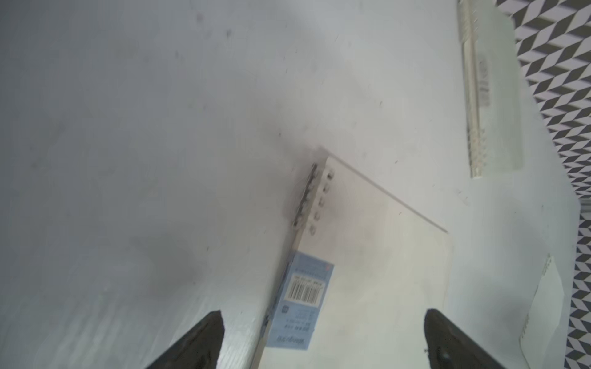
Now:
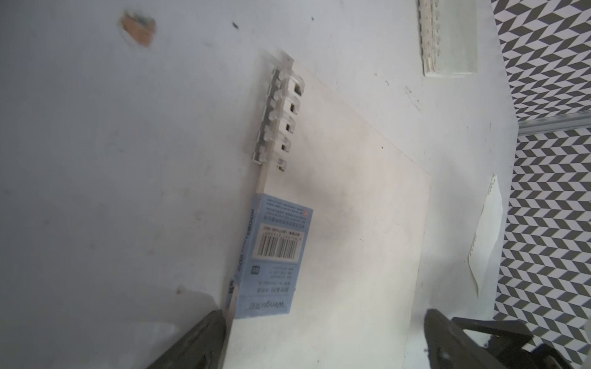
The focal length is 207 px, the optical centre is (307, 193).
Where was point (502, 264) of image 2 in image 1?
[569, 356]
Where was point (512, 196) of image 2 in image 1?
[577, 278]
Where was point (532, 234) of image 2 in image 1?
out of view
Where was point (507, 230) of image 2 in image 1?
[573, 315]
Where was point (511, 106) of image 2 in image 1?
[569, 185]
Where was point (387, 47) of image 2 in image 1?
[442, 165]
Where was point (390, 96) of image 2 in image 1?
[444, 199]
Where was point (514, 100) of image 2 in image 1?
[572, 179]
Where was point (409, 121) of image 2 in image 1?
[459, 216]
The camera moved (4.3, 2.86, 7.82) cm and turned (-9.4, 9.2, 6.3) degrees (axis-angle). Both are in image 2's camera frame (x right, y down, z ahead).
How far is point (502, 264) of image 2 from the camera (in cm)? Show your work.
Same point in image 1: (569, 356)
Lens distortion: small, but non-square pixels can throw off triangulation
Depth ≈ 63.2 cm
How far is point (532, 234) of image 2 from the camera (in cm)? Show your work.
Same point in image 1: out of view, so can't triangulate
Depth ≈ 60.0 cm
